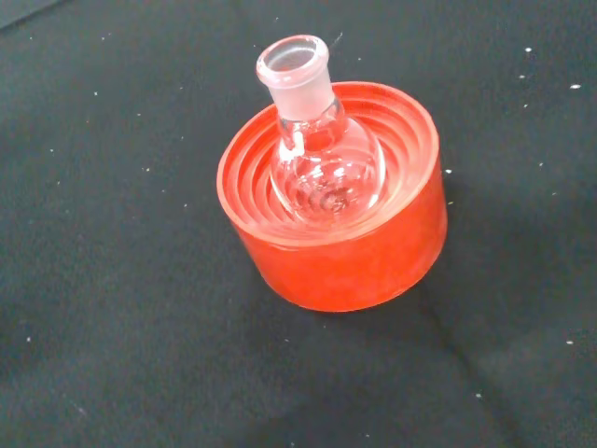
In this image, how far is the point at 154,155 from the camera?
1.111 feet

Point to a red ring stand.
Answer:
[341, 253]

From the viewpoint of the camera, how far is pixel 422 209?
21.7cm

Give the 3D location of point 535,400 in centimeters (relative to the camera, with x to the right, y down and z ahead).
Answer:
(8.3, 6.3, 20.5)

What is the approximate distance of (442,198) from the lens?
24.0cm

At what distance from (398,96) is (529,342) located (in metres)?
0.11

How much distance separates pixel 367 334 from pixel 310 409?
1.49 inches

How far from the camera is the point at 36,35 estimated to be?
0.46 meters

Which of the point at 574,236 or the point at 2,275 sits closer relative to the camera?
the point at 574,236

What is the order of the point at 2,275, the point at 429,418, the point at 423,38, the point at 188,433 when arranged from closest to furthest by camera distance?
the point at 429,418 → the point at 188,433 → the point at 2,275 → the point at 423,38

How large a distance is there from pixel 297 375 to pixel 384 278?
54 mm

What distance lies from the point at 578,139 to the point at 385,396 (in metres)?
0.15

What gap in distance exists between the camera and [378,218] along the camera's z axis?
8.12 inches

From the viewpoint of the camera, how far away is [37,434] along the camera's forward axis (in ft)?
0.81

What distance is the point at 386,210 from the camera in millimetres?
211

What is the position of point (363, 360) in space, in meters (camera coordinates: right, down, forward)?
(0.025, 0.055, 0.229)

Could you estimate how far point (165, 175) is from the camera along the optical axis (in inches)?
12.83

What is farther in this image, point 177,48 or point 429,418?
point 177,48
